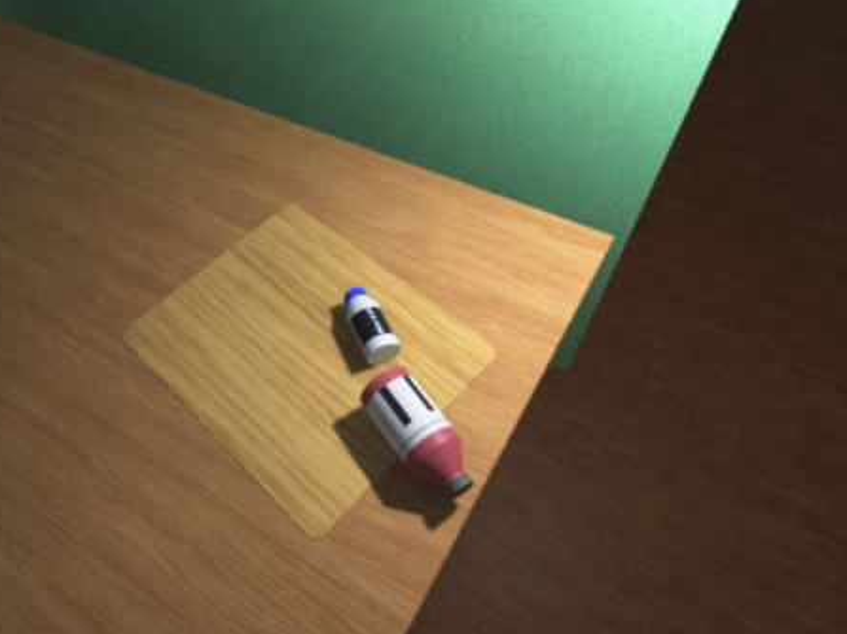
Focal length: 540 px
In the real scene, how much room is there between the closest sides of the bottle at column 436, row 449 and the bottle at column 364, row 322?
Roughly 3.9 cm
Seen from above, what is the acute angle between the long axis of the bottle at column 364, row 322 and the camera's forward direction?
Roughly 24 degrees
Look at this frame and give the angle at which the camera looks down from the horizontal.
Roughly 57 degrees
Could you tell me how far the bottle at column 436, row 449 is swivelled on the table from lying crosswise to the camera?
Roughly 54 degrees
